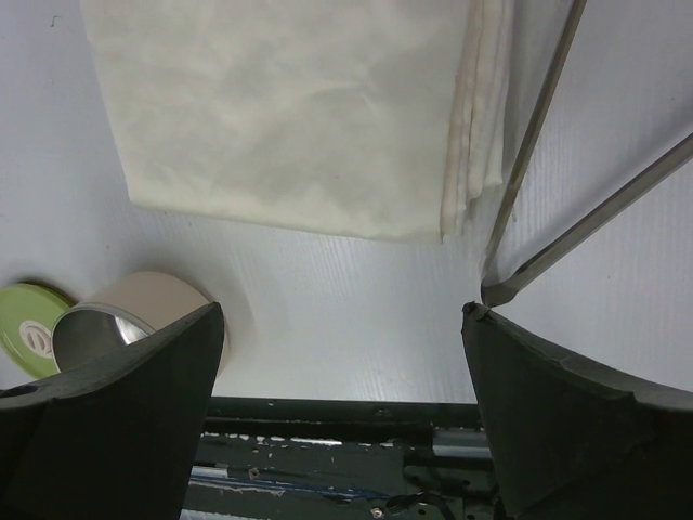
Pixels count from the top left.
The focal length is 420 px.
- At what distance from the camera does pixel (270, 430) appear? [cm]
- 38.1 cm.
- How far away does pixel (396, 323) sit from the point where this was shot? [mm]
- 294 mm.
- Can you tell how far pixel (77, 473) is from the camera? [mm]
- 68 mm.
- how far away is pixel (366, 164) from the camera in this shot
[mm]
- 233 mm.
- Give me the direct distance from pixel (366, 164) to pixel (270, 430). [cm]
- 26.6 cm.
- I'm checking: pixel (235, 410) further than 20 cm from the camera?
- Yes.
